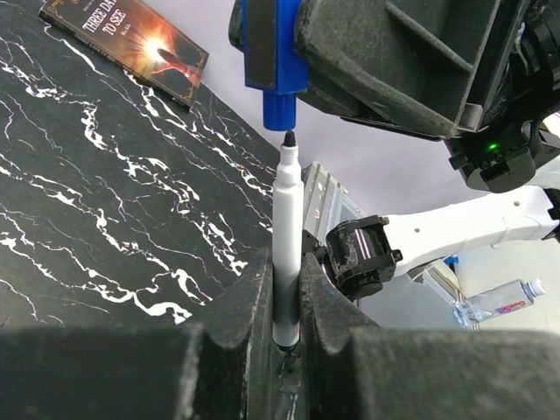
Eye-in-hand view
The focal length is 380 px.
[request] What distance separates the surface at (x=426, y=168) from the camera?
[reply] 0.695m
[request] camera distance: the surface at (x=241, y=200) less than the surface at (x=542, y=216)? True or false?
[reply] false
[request] what's the real distance the surface at (x=241, y=200) to the surface at (x=542, y=216)
[reply] 0.373m
[request] Depth to the surface at (x=235, y=384), please.
[reply] 0.050m
[request] What's the distance to the surface at (x=248, y=52) from the camera position?
[reply] 0.092m
[request] I'd like to know which is nearer the camera: the surface at (x=192, y=271) or the surface at (x=367, y=118).
[reply] the surface at (x=367, y=118)
[request] Tell me the distance between the surface at (x=248, y=52) and the surface at (x=426, y=168).
[reply] 0.666m
